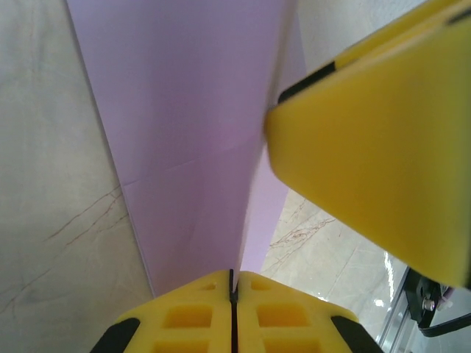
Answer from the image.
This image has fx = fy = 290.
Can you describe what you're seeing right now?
I see a folded sheet of light purple paper on a pale, marble-patterned surface, with yellow gripper fingers at the bottom and another blurry yellow gripper part close up on the right.
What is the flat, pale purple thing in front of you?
It looks like a creased and folded sheet of paper.
Could you tell me the side and height adjustment to line the gripper up with the paper seen at (184, 110)? Give it in cm.
left 1.6 cm, up 5.1 cm
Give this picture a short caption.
Yellow grippers handling folded purple paper
